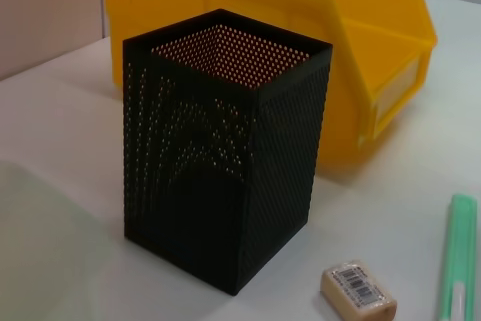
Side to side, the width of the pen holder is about 0.098 meters.
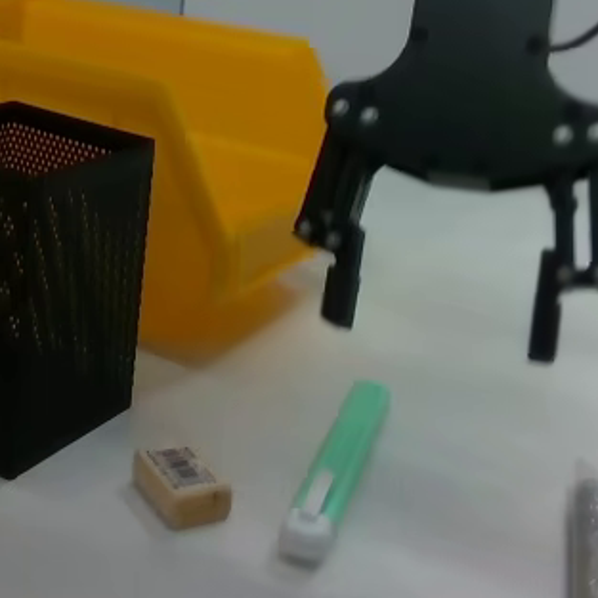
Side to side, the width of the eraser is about 0.023 meters.
